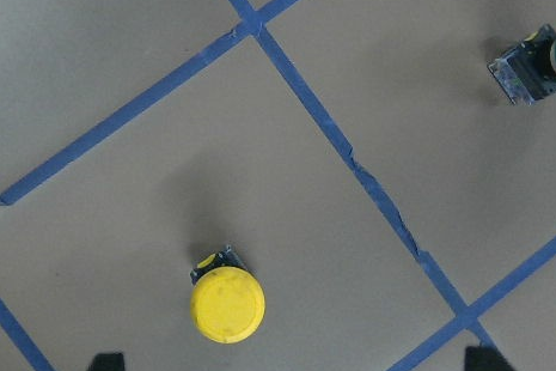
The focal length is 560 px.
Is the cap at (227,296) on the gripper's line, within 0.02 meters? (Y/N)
N
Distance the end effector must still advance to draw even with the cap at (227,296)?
0.120 meters
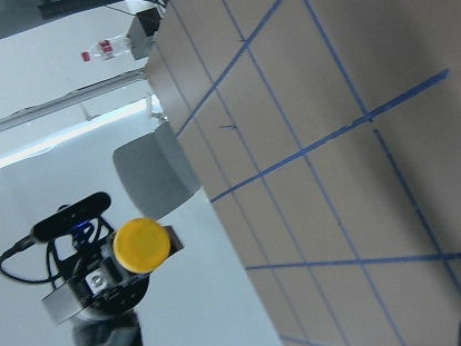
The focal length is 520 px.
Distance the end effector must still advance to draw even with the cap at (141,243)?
0.244 meters
